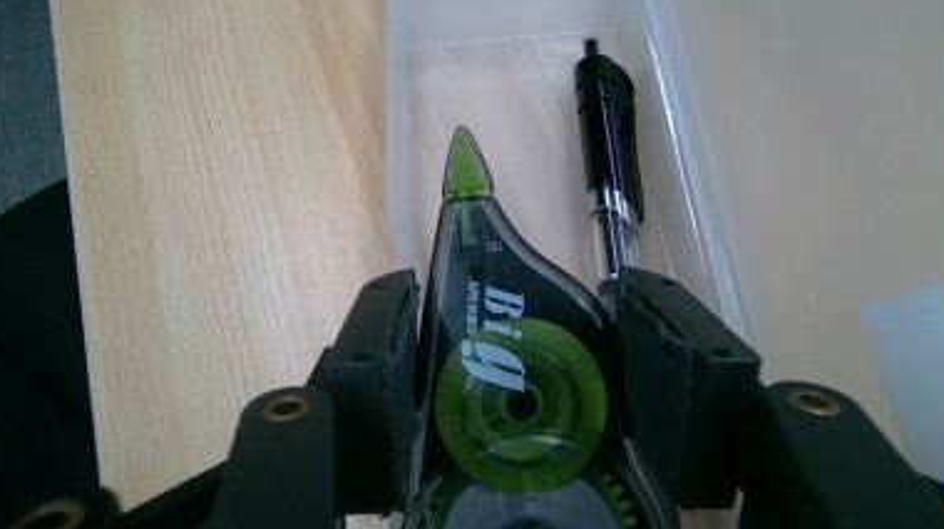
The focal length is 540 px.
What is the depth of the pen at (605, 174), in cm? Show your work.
Actual size ~ 1.3 cm
Endpoints: (587, 176), (636, 171)
Size in pixels = sqrt((636 - 587)**2 + (176 - 171)**2) = 49 px
Distance = focal length * actual size / size in pixels = 540 * 1.3 / 49 = 14.3 cm
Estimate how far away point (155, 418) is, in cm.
13.3
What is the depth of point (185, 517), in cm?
6.1
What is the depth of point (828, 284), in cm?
13.6
